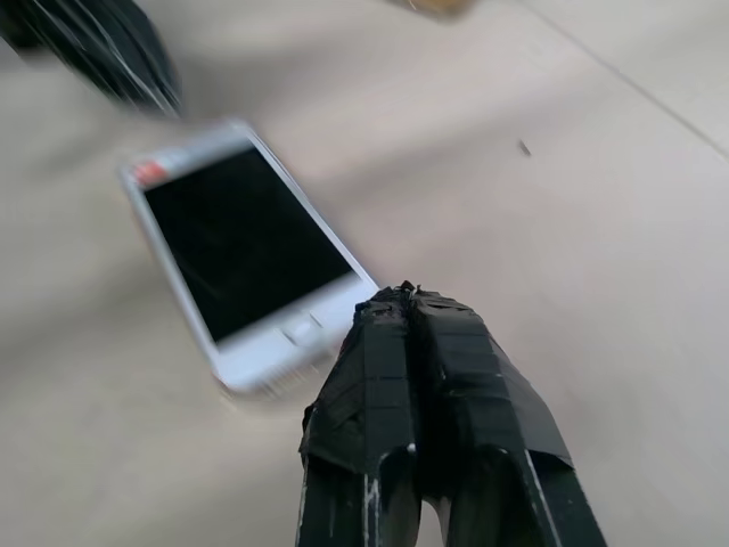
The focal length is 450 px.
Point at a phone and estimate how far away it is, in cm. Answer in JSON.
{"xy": [245, 256], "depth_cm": 16.5}
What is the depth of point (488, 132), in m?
0.20
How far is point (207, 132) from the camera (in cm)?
20.5
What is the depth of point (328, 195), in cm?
18.4
